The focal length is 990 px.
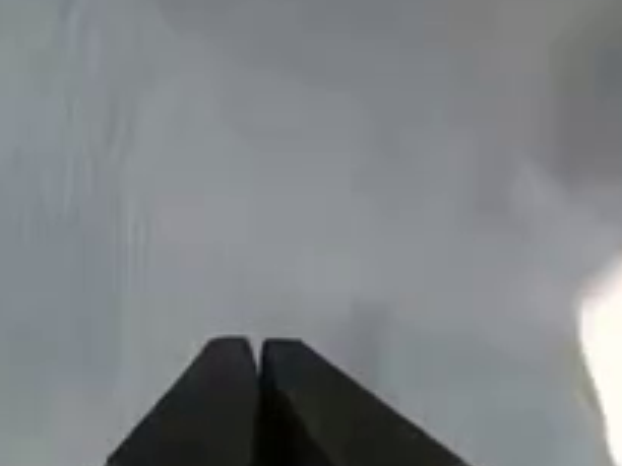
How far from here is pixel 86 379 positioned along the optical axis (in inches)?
7.95

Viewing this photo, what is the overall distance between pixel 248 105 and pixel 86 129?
4.1 cm

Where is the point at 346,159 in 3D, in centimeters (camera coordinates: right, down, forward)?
(0.8, -1.8, 24.7)

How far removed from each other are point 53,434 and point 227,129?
0.268 feet

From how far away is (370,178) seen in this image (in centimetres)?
24.9

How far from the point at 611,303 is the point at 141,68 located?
139 mm

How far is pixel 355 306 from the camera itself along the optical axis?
0.778 ft

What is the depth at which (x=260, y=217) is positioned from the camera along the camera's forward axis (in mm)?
232

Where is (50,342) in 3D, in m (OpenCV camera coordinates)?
(-0.054, 0.023, 0.200)

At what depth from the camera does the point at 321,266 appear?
0.774 feet

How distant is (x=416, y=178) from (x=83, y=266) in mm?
91

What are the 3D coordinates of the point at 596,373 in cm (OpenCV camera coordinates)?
(7.1, 3.6, 26.6)

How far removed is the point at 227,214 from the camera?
0.227m

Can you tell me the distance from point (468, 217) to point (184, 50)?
0.276 ft

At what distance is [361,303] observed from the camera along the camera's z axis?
0.238 meters

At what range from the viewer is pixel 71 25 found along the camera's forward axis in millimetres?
220

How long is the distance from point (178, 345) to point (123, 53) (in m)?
0.069

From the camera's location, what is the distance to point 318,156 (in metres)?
0.243
